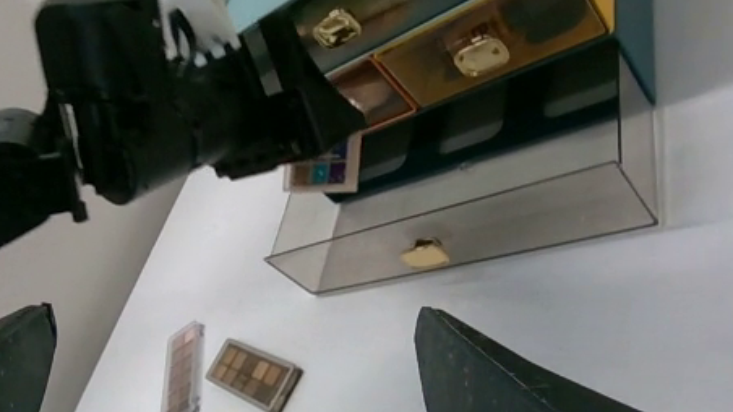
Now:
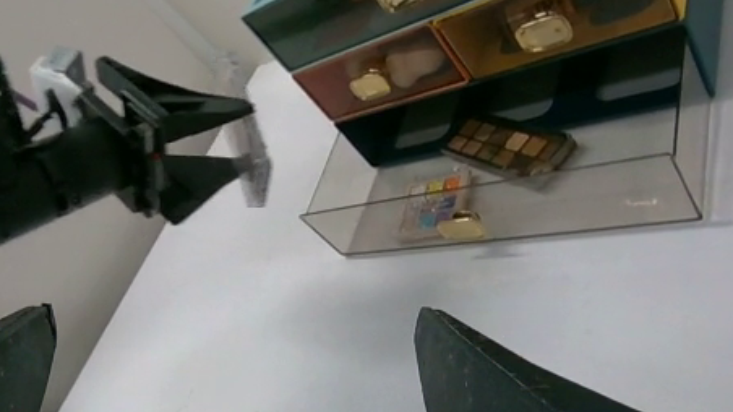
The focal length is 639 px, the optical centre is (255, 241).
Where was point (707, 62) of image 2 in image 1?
[644, 71]
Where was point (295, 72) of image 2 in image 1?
hidden
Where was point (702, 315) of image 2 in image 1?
[671, 321]
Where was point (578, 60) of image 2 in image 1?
[522, 80]
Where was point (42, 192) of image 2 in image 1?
moved
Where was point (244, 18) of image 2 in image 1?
hidden
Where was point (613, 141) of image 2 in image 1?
[565, 156]
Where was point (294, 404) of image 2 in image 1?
out of view
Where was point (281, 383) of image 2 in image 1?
out of view
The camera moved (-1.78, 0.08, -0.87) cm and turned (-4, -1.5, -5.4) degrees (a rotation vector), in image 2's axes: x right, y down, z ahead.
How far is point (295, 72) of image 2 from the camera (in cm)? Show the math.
Same point in image 1: hidden, so can't triangulate
Depth: about 63.5 cm
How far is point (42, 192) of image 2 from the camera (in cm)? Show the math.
Same point in image 1: it moved, so can't triangulate
Depth: about 42.2 cm
